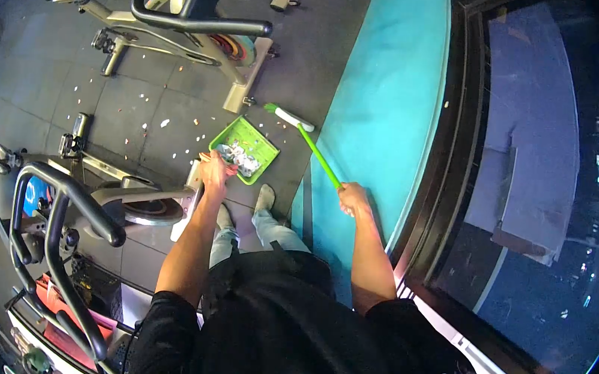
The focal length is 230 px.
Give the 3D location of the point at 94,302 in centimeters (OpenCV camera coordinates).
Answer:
(-125.2, 72.0, 85.4)

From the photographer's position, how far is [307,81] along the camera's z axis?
49.99 inches

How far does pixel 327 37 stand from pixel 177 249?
1444 mm

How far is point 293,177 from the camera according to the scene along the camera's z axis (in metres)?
1.387

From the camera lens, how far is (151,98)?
112.2cm

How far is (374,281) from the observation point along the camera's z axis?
15.51 inches

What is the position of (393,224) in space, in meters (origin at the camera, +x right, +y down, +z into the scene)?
(0.223, 0.087, 0.507)

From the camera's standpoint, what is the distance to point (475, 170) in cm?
39.3

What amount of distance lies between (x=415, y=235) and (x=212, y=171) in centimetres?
46.9

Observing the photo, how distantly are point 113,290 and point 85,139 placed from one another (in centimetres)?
107.5

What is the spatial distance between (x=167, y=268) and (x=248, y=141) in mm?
1027

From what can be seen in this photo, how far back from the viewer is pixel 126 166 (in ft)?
3.787

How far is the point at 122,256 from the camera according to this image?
1217mm

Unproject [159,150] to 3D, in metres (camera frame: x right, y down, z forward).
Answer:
(-0.833, -0.220, 1.180)

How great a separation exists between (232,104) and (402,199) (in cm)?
98.2

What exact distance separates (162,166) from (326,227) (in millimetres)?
1013

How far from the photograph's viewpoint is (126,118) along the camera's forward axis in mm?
1095

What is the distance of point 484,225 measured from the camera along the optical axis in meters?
1.109
